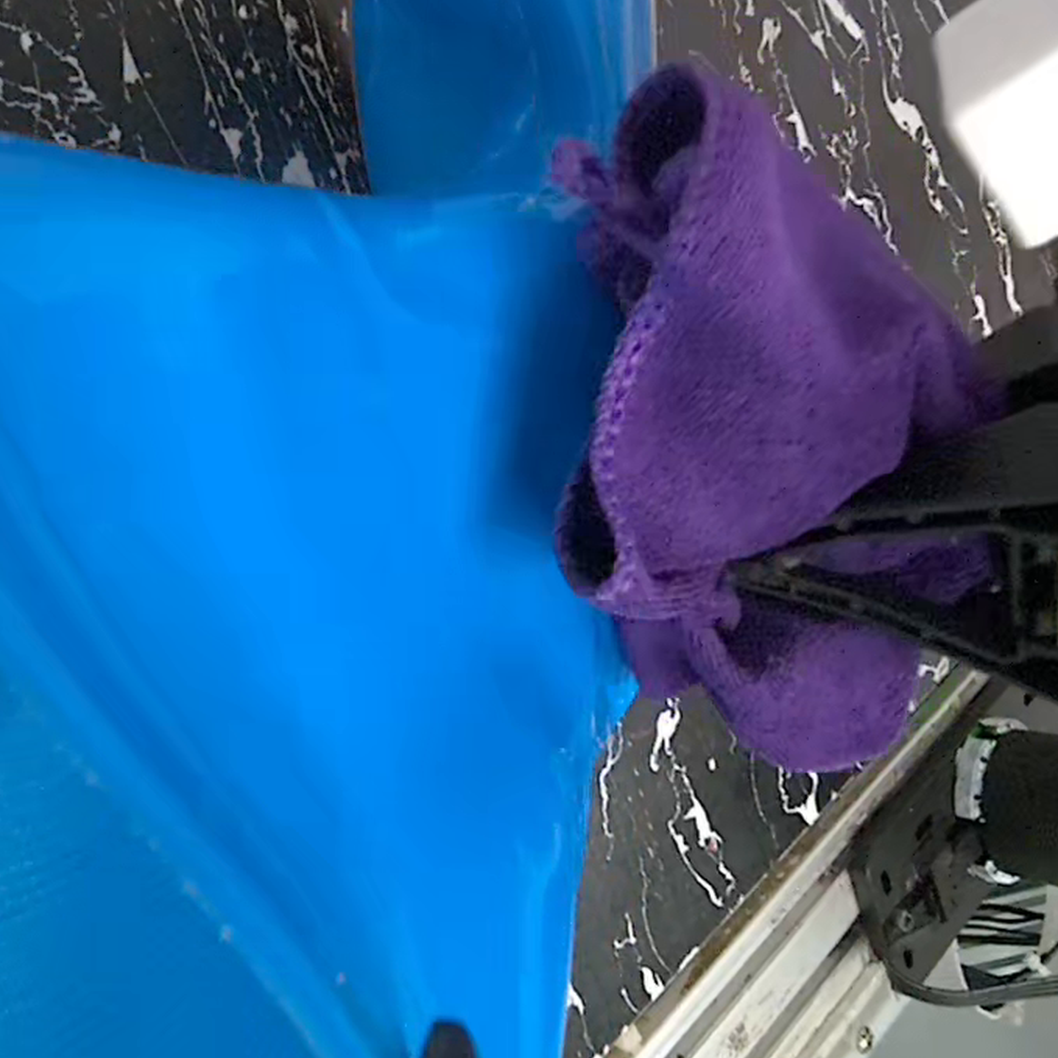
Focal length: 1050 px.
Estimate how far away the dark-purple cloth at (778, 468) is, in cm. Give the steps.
Real size ≈ 13.0 cm
Endpoints: (776, 123), (781, 765)
Apparent size = √((781 - 776)² + (765 - 123)²) = 642 px
Depth = focal length × real size / apparent size = 1050 × 13.0 / 642 = 21.3 cm
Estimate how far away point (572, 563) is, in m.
0.199
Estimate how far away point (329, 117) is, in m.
0.311
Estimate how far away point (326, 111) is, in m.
0.311
